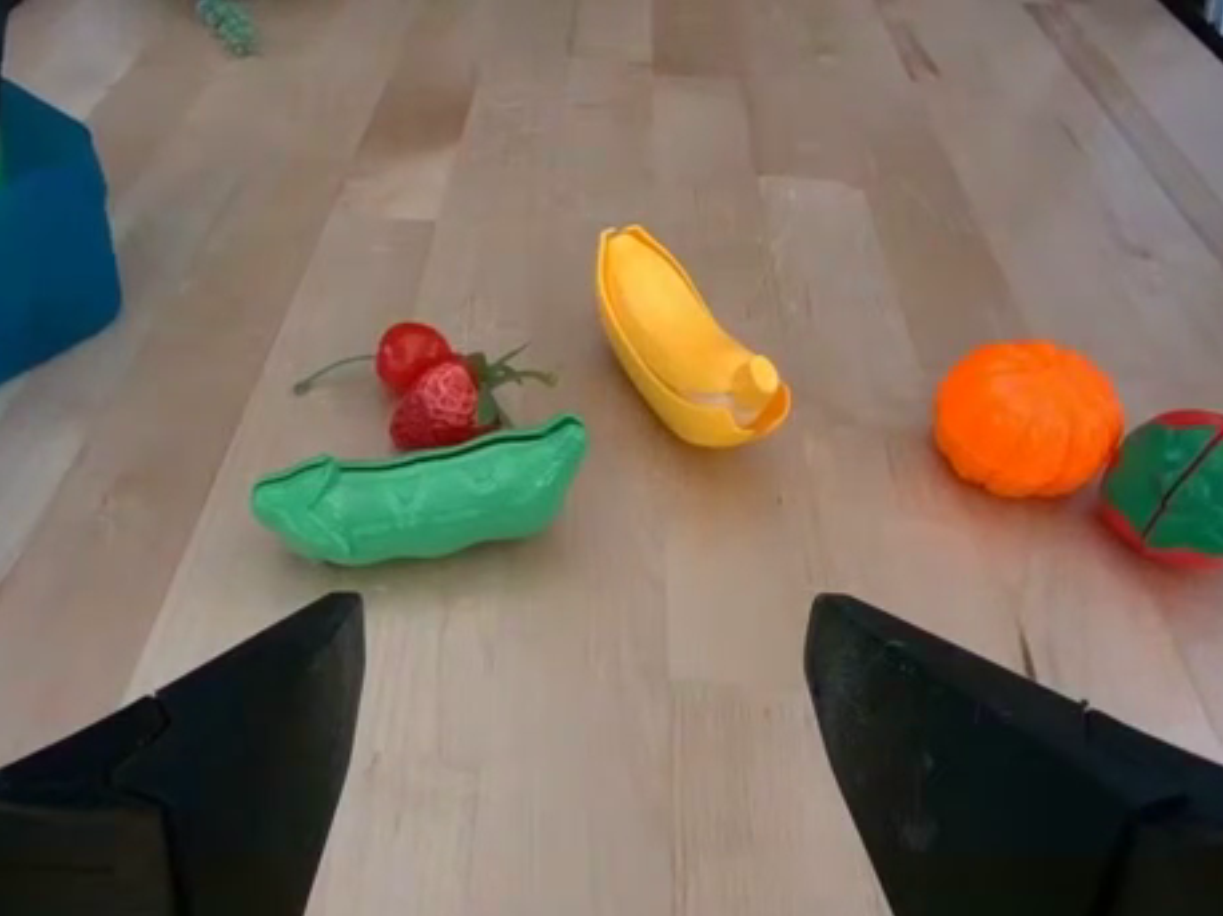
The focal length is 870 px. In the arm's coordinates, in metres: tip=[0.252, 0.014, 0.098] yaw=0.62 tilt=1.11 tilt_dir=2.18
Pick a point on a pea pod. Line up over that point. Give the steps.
Pea pod: at (420, 498)
Going straight down, the gripper lands at: (544, 912)
Error right in the picture ≈ -0.032 m
Error up in the picture ≈ 0.094 m
Picture right, in the arm's axes = (cos(yaw), sin(yaw)) = (cos(0.62), sin(0.62)) = (0.814, 0.581)
Picture up, in the arm's axes = (-sin(yaw), cos(yaw)) = (-0.581, 0.814)
Move = error right × picture right + error up × picture up = -0.032 × (0.814, 0.581) + 0.094 × (-0.581, 0.814) = (-0.081, 0.058) m
New position = tip + move = (0.252, 0.014) + (-0.081, 0.058) = (0.171, 0.072) m
Length of the move = √((-0.081)² + 0.058²) = 0.100 m
Lined up to begin with (within 0.02 m)? 0.100 ≥ 0.02, so no
